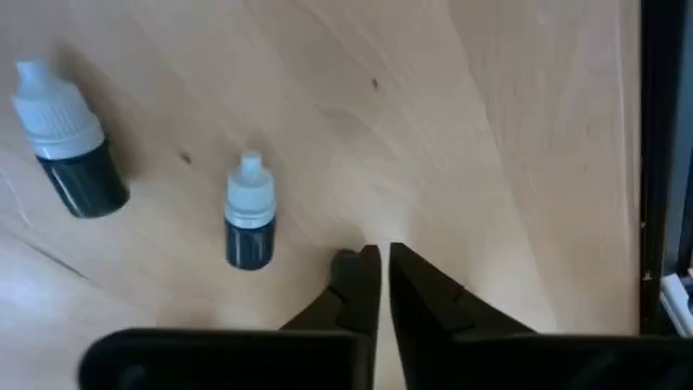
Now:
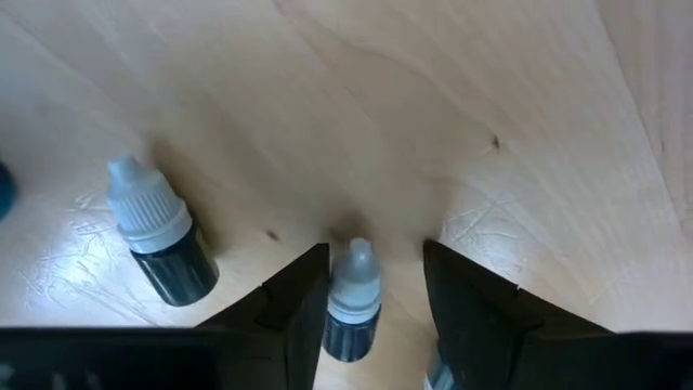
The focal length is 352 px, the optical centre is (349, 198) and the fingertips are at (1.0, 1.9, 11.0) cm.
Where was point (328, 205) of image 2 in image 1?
[236, 130]
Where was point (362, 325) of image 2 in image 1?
[256, 231]
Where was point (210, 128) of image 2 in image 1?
[130, 46]
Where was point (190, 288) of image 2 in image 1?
[97, 202]
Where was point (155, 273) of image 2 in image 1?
[63, 182]
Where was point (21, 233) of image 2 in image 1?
out of view
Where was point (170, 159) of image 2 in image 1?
[85, 73]
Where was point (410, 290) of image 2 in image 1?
[307, 214]
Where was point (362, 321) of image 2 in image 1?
[256, 226]
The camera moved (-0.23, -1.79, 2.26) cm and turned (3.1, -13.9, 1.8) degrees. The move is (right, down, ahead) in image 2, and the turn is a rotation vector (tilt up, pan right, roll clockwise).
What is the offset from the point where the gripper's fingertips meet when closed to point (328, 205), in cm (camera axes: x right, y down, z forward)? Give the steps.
In image 1: (236, 130)
Lens distortion: small
With the camera's turn undone = (236, 130) rotated by (-3.1, 13.9, -1.8) degrees = (324, 154)
Disparity in y = 154 − 205 = -51 px
Pixels from centre = 154 − 198 = -44 px
Depth = (focal length × move down − pixels from centre × move ahead) ÷ disparity = (352 × (-1.79) − (-44) × 2.26) ÷ (-51) = (-630.08 − (-99.44)) ÷ (-51) = -530.64 ÷ (-51) = 10.4 cm
Right of the camera = (x − centre x) × depth ÷ focal length = (328 − 349) × 10.4 ÷ 352 = -0.6 cm
Down from the camera = (y − centre y) × depth ÷ focal length = (205 − 198) × 10.4 ÷ 352 = 0.2 cm
Offset = (right, down, depth) − fingertips = (-0.6, 0.2, 10.4) − (1.0, 1.9, 11.0) = (-1.6, -1.7, -0.6) cm
Would closing now pinch that exact spot? no
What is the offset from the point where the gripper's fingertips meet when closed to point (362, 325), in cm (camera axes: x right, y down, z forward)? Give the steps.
In image 1: (256, 231)
Lens distortion: small
With the camera's turn undone = (256, 231) rotated by (-3.1, 13.9, -1.8) degrees = (345, 251)
Disparity in y = 251 − 325 = -74 px
Pixels from centre = 251 − 198 = 53 px
Depth = (focal length × move down − pixels from centre × move ahead) ÷ disparity = (352 × (-1.79) − 53 × 2.26) ÷ (-74) = (-630.08 − 119.78) ÷ (-74) = -749.86 ÷ (-74) = 10.1 cm
Right of the camera = (x − centre x) × depth ÷ focal length = (362 − 349) × 10.1 ÷ 352 = 0.4 cm
Down from the camera = (y − centre y) × depth ÷ focal length = (325 − 198) × 10.1 ÷ 352 = 3.6 cm
Offset = (right, down, depth) − fingertips = (0.4, 3.6, 10.1) − (1.0, 1.9, 11.0) = (-0.6, 1.7, -0.9) cm
Would closing now pinch that exact spot? maybe
